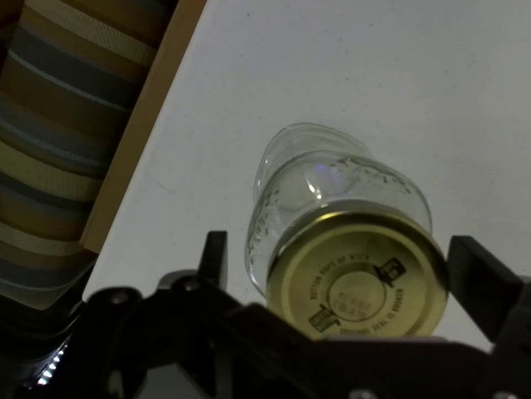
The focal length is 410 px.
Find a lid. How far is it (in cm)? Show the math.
Position in the image: (357, 277)
Edges: (270, 271), (445, 267)
Size in the image = sqrt((445 - 270)**2 + (271 - 267)**2) = 175 px
True size ~ 6.2 cm
Depth = focal length * true size / size in the image = 410 * 6.2 / 175 = 14.5 cm
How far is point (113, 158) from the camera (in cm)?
35.2
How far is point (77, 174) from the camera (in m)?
0.369
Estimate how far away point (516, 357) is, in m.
0.082
